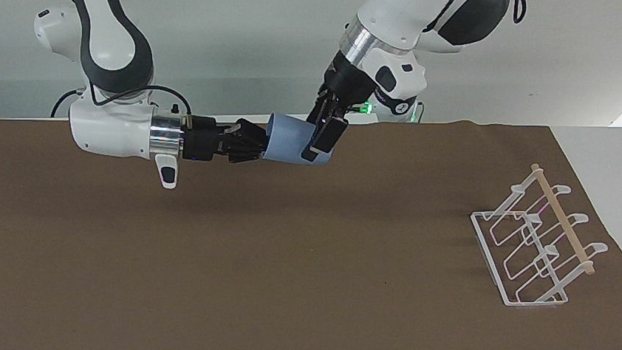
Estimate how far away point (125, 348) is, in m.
0.879
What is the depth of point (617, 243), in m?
1.041
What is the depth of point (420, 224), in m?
1.050
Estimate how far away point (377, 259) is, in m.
1.002
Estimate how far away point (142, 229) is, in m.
1.041
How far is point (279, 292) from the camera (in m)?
0.954
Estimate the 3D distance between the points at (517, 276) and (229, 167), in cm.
69.6
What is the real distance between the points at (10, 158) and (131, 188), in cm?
33.3
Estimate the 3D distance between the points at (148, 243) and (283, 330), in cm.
35.5
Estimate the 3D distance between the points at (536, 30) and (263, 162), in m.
1.361
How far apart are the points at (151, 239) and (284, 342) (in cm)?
37.3
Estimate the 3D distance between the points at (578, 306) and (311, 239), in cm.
56.9
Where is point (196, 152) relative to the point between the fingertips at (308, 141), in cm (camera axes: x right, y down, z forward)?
-18.5, 2.0, -1.0
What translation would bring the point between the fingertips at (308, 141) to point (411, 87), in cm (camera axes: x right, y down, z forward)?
10.9, -4.3, -17.2
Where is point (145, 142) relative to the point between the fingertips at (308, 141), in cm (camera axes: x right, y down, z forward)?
-26.3, 0.6, -3.2
